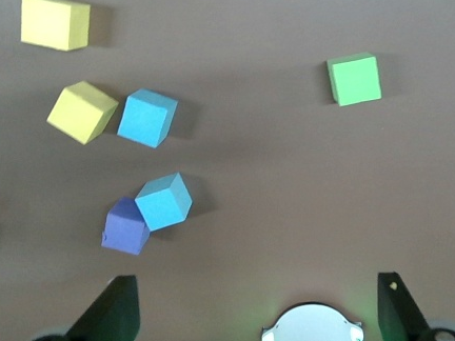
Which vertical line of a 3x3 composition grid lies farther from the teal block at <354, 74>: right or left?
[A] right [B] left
[B] left
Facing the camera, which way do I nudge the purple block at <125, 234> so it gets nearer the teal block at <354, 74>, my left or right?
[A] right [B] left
[B] left
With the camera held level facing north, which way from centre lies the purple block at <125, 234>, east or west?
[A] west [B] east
[A] west
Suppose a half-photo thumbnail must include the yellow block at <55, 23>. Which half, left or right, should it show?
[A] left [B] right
[A] left
